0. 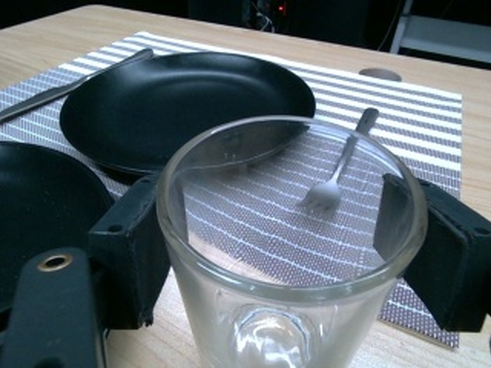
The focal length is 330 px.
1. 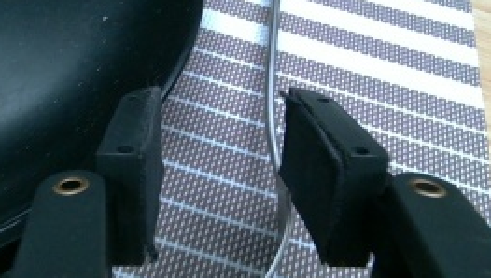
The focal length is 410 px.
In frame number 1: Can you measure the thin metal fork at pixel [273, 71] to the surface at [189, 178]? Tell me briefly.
Around 0.056 meters.

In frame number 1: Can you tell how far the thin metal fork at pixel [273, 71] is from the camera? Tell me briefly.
Around 0.161 meters.

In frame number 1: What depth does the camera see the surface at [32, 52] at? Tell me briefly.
It's 0.134 meters away.

